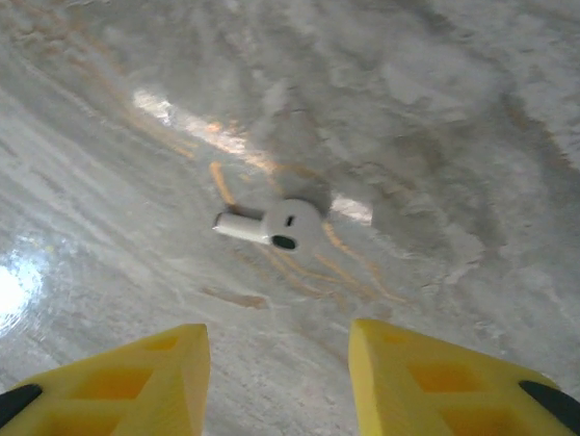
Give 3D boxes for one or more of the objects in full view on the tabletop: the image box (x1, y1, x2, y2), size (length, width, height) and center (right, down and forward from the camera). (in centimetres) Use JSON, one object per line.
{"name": "white wireless earbud", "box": [213, 199, 323, 253], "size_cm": [3.2, 1.1, 1.6], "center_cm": [-0.8, 0.3, 11.0]}

